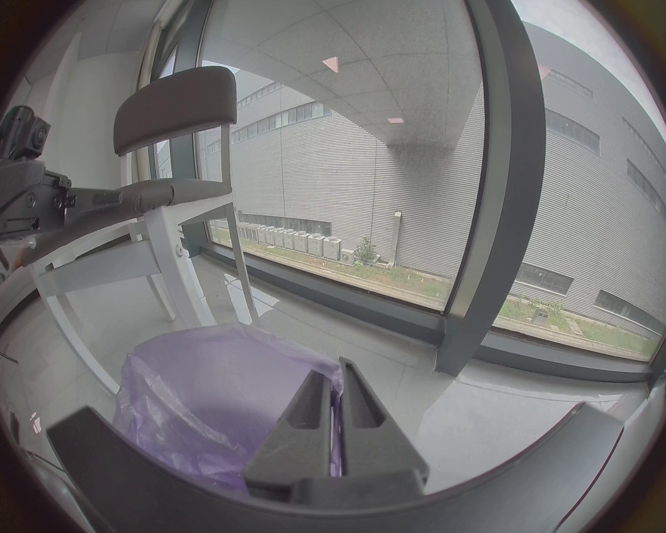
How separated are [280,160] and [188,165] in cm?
78.4

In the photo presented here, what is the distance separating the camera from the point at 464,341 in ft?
1.07

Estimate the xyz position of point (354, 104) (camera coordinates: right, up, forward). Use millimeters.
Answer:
(62, 456, 397)

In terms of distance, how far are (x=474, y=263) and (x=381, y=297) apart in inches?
12.68

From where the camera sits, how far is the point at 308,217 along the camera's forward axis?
2.102 feet

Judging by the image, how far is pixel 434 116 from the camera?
321 mm

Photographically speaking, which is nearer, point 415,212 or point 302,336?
point 415,212

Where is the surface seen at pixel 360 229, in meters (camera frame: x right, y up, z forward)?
(0.089, 0.119, 0.554)

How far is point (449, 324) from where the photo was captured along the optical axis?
419mm

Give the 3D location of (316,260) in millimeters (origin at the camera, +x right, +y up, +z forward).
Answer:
(-64, 25, 693)

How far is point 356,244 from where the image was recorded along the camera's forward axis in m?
0.58

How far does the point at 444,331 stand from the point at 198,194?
0.62 meters

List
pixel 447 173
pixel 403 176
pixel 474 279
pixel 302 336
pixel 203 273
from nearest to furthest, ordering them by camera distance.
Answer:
pixel 474 279, pixel 447 173, pixel 403 176, pixel 302 336, pixel 203 273

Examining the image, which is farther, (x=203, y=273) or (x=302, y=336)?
(x=203, y=273)

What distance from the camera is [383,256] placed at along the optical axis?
54.7 cm

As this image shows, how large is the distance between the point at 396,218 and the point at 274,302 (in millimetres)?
519

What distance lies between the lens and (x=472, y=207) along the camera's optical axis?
1.193 feet

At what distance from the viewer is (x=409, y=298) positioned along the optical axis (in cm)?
54.3

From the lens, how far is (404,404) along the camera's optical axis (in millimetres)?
326

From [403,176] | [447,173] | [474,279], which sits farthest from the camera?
[403,176]

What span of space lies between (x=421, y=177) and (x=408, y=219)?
117mm

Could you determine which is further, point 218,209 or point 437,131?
point 218,209

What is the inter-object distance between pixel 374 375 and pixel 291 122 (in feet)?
2.70
